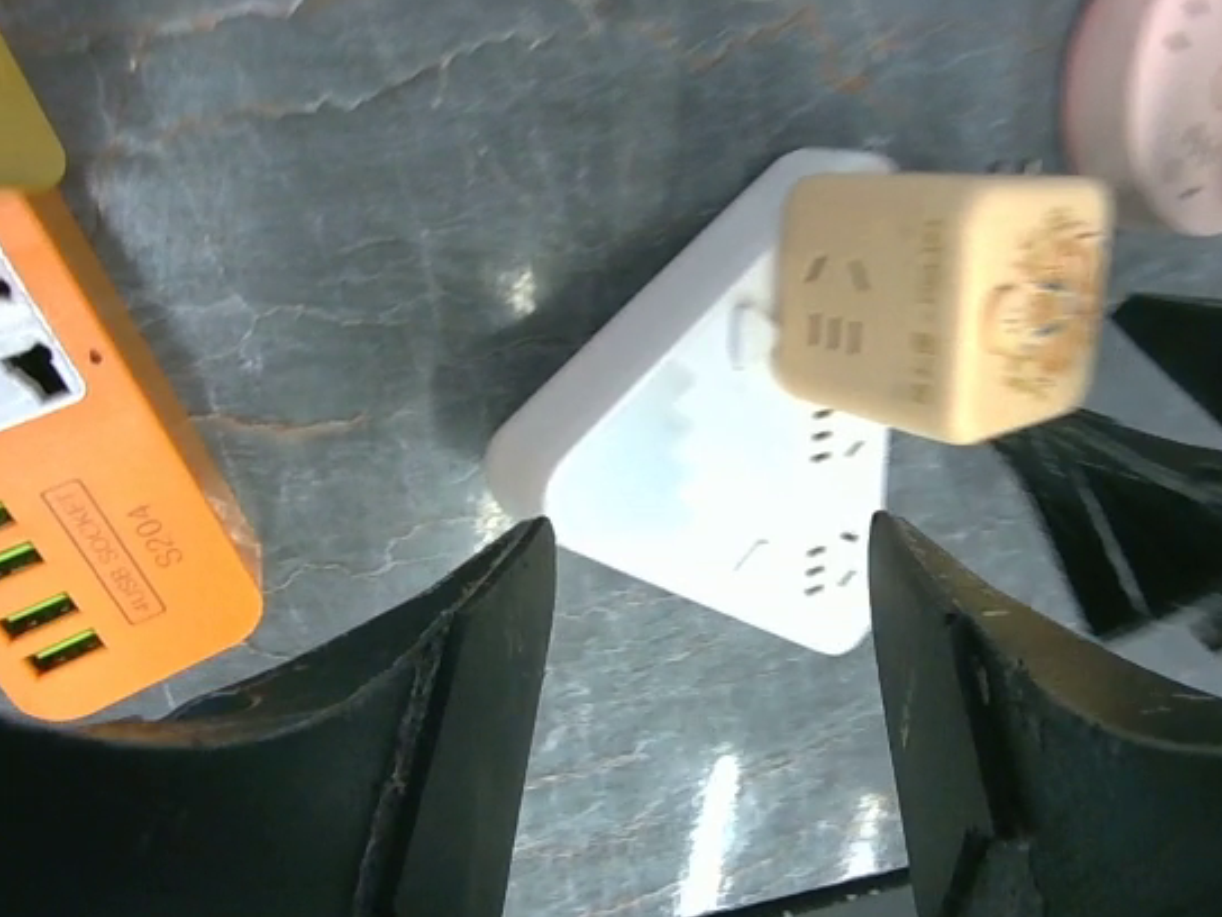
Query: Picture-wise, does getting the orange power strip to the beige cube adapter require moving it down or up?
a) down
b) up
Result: b)
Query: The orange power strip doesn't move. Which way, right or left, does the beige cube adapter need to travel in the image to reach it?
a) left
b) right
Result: a)
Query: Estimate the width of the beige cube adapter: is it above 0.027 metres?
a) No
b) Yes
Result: b)
